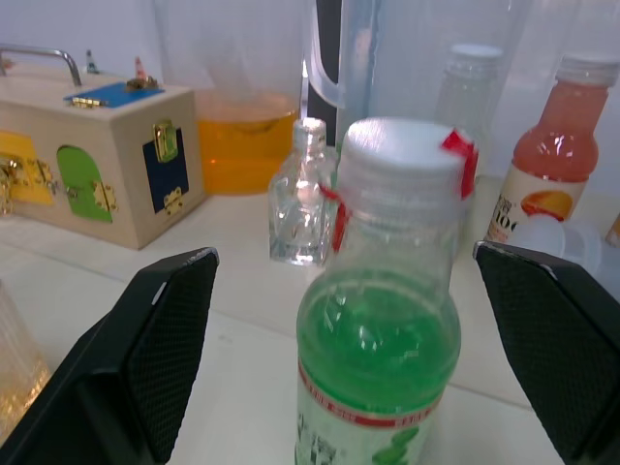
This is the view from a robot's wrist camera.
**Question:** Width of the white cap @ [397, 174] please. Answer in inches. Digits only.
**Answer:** 1.3

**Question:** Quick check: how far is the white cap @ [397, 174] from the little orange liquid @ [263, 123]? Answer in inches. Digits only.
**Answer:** 14.6

